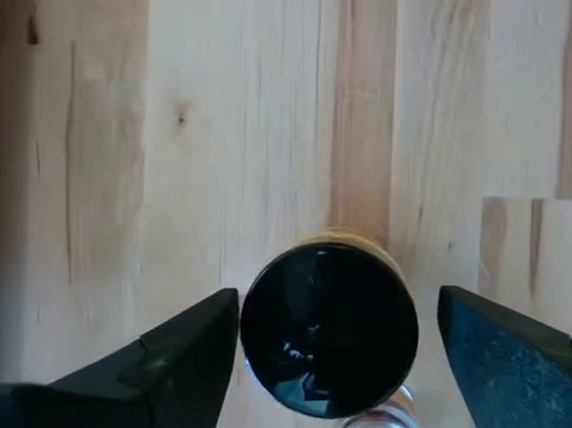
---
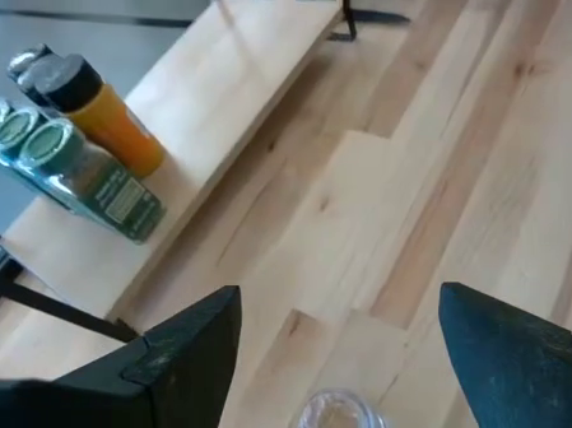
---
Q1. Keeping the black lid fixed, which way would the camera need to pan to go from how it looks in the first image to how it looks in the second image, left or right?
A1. right

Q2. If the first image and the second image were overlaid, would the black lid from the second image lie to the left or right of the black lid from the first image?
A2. left

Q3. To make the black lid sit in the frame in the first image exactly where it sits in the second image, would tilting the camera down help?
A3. yes

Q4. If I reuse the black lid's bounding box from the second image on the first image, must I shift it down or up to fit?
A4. down

